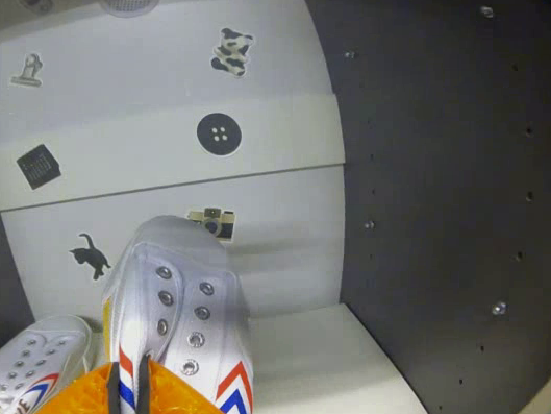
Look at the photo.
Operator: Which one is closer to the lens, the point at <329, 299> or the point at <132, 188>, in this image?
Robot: The point at <132, 188>.
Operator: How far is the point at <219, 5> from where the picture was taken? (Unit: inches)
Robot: 10.6 inches.
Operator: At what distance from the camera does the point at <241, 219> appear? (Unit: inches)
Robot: 12.1 inches.
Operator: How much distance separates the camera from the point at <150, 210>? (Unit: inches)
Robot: 11.1 inches.
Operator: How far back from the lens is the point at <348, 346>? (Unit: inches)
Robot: 11.0 inches.
